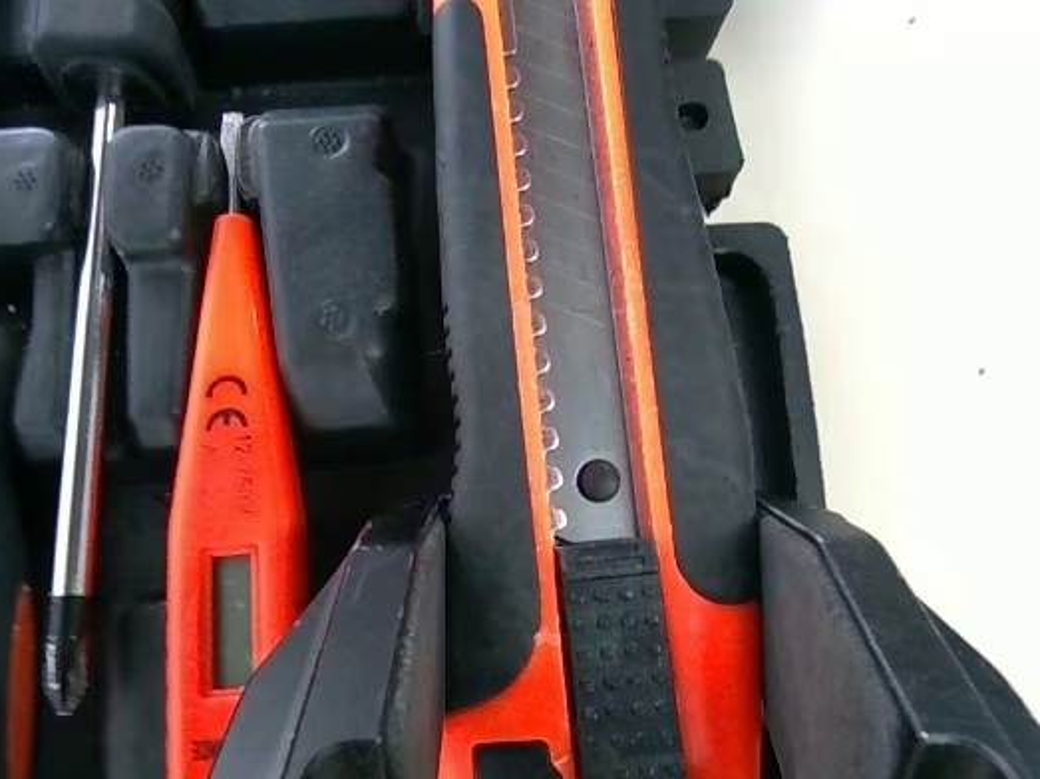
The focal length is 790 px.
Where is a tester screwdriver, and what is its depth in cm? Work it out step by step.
Location: (235, 497)
Endpoints: (176, 489), (299, 490)
Span in pixels = √((299 − 176)² + (490 − 489)²) = 123 px
Actual span ≈ 1.6 cm
Depth = focal length × actual span / span in pixels = 790 × 1.6 / 123 = 10.3 cm
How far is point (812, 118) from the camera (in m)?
0.15
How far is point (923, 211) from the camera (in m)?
0.14
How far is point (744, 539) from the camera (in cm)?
9.6
